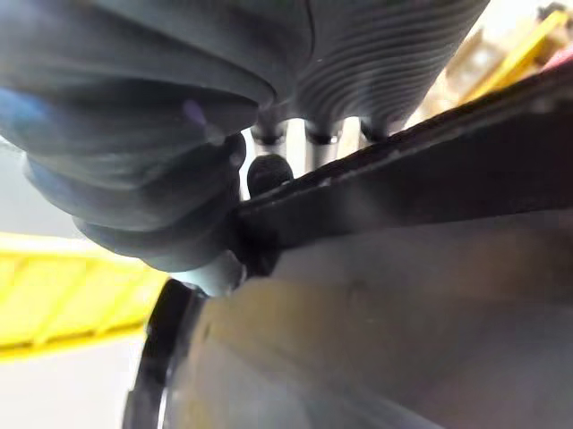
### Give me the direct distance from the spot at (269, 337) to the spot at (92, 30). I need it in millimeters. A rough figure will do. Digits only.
92

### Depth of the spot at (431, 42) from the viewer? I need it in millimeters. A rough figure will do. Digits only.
64

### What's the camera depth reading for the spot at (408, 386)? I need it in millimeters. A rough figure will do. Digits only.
62

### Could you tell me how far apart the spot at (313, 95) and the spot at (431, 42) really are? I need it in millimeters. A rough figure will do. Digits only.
30

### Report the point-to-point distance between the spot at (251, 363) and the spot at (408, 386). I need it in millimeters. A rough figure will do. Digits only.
58

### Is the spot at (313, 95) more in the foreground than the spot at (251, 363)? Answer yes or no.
Yes

